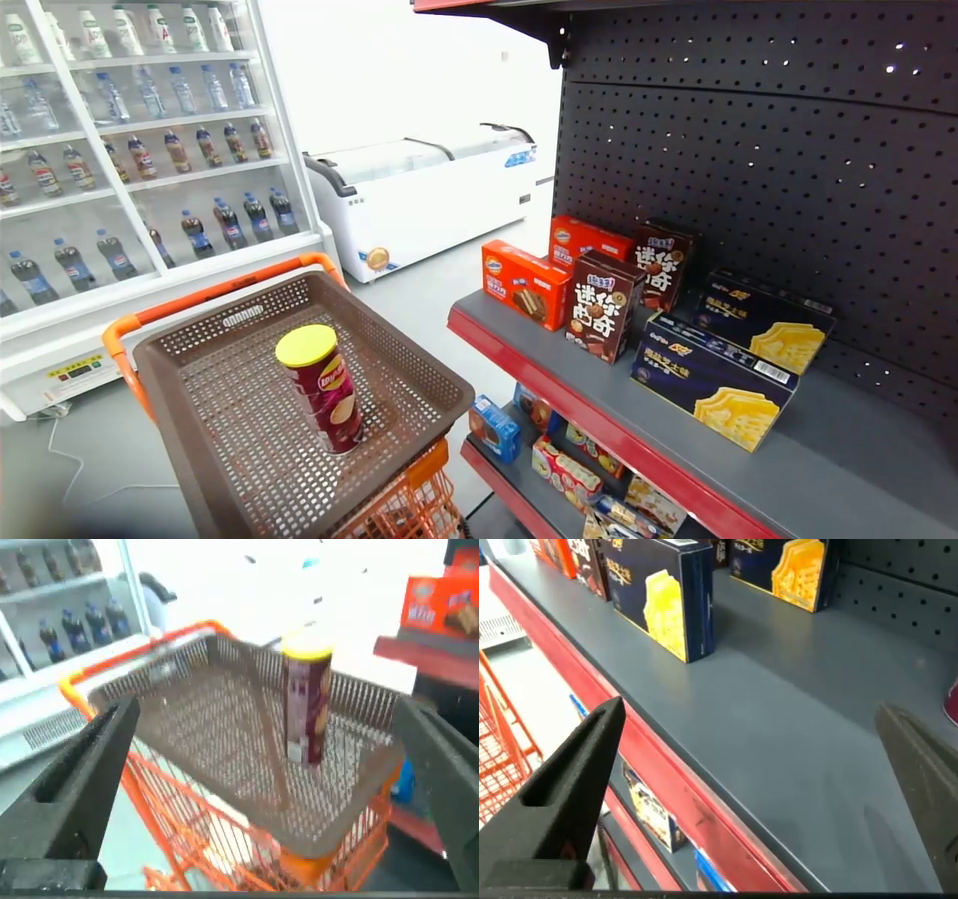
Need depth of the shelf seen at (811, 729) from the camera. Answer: ~27.9 cm
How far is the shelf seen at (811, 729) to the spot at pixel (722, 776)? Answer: ~9.0 cm
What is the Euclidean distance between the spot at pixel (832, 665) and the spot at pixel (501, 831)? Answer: ~32.4 cm
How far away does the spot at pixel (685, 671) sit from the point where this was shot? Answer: ~33.8 cm
